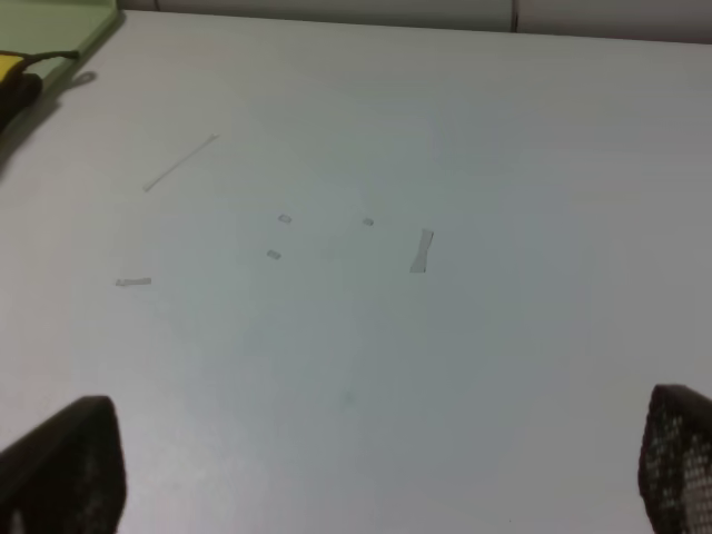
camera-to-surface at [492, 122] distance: 52.2 centimetres
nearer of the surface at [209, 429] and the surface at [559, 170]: the surface at [209, 429]
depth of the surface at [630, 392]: 36.7 centimetres
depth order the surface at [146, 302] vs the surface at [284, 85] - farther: the surface at [284, 85]
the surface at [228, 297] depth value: 44.0 centimetres
